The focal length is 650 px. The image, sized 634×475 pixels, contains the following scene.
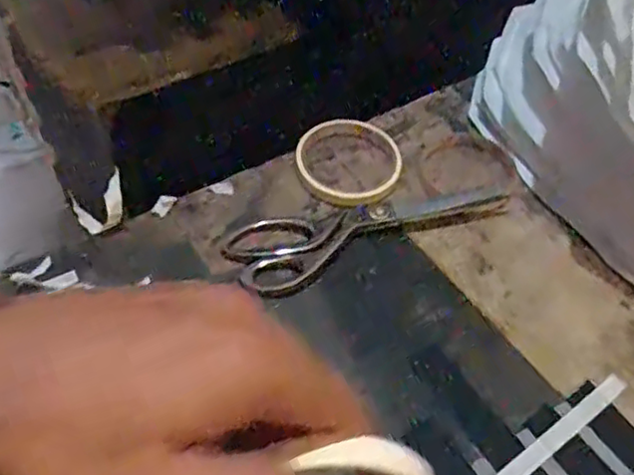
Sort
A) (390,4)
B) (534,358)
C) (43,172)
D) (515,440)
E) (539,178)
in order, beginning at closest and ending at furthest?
(515,440)
(534,358)
(539,178)
(390,4)
(43,172)

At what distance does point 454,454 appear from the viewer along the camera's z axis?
0.40 metres

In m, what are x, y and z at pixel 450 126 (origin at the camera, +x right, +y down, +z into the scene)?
(0.121, -0.101, 0.593)

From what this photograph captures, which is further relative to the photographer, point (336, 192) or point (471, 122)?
point (471, 122)

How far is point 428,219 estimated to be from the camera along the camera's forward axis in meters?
0.52

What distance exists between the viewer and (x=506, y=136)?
1.895ft

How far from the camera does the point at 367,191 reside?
53.8cm

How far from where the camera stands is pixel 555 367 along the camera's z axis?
0.44 m

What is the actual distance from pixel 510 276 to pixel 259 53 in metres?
0.30

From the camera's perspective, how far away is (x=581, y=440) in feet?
1.34

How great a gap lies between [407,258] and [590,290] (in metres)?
0.14

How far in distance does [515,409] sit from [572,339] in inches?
3.04

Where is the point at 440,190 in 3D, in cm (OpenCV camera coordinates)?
(10.2, -3.9, 54.2)

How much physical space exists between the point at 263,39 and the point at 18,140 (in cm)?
66.7

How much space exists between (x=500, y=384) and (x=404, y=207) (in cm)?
16.3

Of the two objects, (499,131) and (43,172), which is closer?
(499,131)

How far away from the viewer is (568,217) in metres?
0.53

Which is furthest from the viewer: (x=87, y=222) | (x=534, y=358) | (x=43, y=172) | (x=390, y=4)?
(x=43, y=172)

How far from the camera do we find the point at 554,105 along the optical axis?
546 millimetres

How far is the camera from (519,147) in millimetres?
568

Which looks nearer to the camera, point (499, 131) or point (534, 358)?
point (534, 358)

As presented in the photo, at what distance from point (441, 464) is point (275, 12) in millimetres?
405

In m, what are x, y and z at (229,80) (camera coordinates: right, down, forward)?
(-0.082, -0.149, 0.612)
